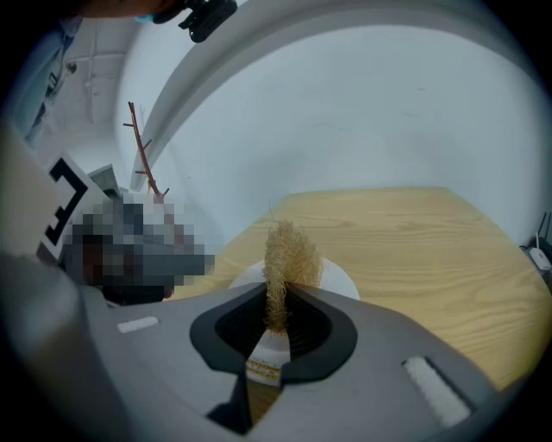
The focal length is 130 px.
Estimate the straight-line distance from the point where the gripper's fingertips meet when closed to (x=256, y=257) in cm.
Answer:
13.1

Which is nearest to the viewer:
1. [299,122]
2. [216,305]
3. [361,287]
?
[216,305]

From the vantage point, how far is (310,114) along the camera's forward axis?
1.115 ft

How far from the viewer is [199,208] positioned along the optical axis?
2.977ft

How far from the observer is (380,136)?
0.274 m

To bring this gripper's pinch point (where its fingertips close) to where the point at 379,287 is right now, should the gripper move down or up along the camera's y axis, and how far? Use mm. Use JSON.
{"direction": "down", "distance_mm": 24}

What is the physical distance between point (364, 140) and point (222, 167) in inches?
24.55

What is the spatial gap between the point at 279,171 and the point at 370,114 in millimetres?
361

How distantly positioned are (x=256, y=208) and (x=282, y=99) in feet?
1.556

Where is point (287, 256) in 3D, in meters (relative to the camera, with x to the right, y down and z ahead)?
(0.009, 0.032, 0.109)

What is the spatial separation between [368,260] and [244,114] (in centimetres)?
60.5

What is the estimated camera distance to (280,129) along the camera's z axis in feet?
1.337

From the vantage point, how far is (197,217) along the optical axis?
0.986 meters

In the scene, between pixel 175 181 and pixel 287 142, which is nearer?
pixel 287 142

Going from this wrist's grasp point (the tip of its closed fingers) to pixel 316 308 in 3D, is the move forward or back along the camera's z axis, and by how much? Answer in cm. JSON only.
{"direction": "back", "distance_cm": 4.3}

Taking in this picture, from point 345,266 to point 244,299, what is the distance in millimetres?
142

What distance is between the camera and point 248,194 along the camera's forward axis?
0.626 metres

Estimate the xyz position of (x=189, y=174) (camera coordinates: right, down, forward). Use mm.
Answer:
(-610, -309, 776)

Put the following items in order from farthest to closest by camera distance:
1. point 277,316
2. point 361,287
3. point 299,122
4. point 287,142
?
point 287,142
point 299,122
point 361,287
point 277,316

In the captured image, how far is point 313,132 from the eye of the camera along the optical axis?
0.367m

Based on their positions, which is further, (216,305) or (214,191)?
(214,191)

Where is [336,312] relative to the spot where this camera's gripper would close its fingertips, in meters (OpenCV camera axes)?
(0.038, -0.005, -0.050)

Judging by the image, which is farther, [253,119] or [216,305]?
[253,119]

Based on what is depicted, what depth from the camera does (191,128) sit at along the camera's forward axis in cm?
57.8

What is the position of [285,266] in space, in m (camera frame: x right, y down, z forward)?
(0.007, 0.040, 0.107)

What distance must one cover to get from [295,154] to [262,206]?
287mm

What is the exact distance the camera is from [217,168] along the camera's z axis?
636 mm
